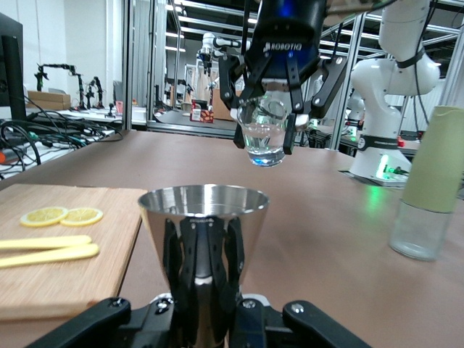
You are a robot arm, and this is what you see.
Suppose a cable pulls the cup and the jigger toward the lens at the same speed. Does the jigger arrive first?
yes

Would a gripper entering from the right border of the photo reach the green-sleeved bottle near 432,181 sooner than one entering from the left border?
yes

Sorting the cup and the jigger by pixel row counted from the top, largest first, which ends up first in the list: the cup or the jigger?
the jigger

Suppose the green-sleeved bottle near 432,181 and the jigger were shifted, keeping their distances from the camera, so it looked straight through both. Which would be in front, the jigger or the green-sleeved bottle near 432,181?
the jigger

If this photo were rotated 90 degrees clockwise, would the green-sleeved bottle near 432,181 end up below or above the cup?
below

